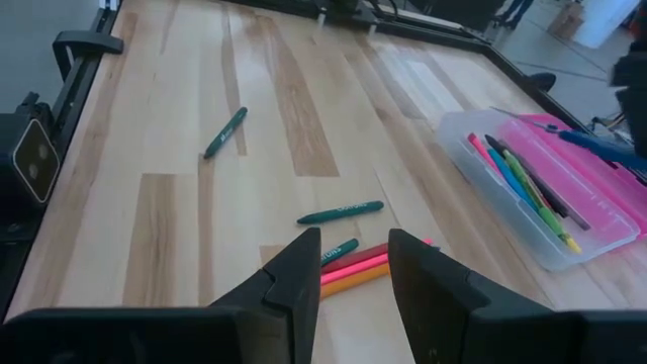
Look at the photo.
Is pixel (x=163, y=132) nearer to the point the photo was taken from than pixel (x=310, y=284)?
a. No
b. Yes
a.
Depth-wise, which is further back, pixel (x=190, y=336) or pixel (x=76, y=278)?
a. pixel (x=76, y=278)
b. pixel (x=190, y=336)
a.
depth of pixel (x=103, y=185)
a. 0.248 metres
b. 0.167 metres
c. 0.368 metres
a.
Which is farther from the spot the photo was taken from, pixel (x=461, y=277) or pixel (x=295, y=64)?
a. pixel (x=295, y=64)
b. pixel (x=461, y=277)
a.
